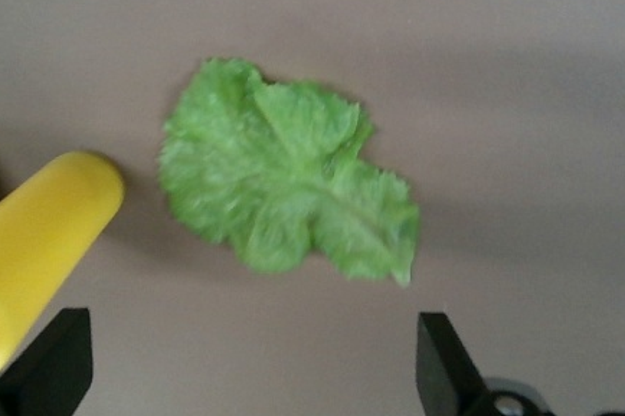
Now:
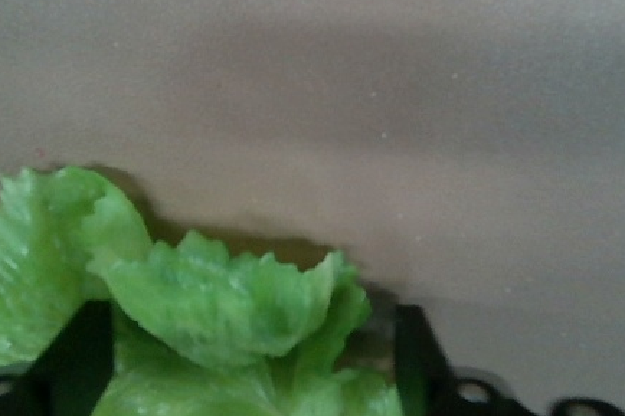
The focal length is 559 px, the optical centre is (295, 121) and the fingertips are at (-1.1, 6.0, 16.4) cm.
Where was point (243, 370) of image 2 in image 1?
[313, 162]
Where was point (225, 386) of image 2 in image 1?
[303, 171]
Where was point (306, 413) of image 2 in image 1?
[340, 186]
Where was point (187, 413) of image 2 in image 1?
[284, 184]
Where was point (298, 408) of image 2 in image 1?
[336, 182]
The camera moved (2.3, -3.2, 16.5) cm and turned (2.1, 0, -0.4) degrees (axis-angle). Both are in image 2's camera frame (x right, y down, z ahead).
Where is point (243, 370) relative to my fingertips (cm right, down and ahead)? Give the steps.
In image 1: (313, 162)
Lens distortion: small
With the camera's turn undone = (313, 162) rotated by (-2.1, 0, 0.4) degrees = (313, 183)
Disparity in y = 183 - 370 = -187 px
Pixels from centre = 183 - 121 = 62 px
Depth = (focal length · move down - pixels from centre · move ahead) / disparity = (559 · (-3.2) - 62 · 16.5) / (-187) = (-1788.8 - 1023) / (-187) = -2811.8 / (-187) = 15.0 cm
Right of the camera = (x - centre x) · depth / focal length = (243 - 295) · 15.0 / 559 = -1.4 cm
Down from the camera = (y - centre y) · depth / focal length = (370 - 121) · 15.0 / 559 = 6.7 cm
From the fingertips = (right, down, depth) - fingertips = (-1.4, 6.7, 15.0) - (-1.1, 6.0, 16.4) = (-0.3, 0.7, -1.4) cm
Between the fingers? yes
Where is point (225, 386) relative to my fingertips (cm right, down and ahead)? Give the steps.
In image 1: (303, 171)
Lens distortion: small
With the camera's turn undone = (303, 171) rotated by (-2.1, 0, 0.4) degrees = (303, 192)
Disparity in y = 192 - 386 = -194 px
Pixels from centre = 192 - 121 = 71 px
Depth = (focal length · move down - pixels from centre · move ahead) / disparity = (559 · (-3.2) - 71 · 16.5) / (-194) = (-1788.8 - 1171.5) / (-194) = -2960.3 / (-194) = 15.3 cm
Right of the camera = (x - centre x) · depth / focal length = (225 - 295) · 15.3 / 559 = -1.9 cm
Down from the camera = (y - centre y) · depth / focal length = (386 - 121) · 15.3 / 559 = 7.3 cm
From the fingertips = (right, down, depth) - fingertips = (-1.9, 7.3, 15.3) - (-1.1, 6.0, 16.4) = (-0.8, 1.3, -1.1) cm
Between the fingers? maybe
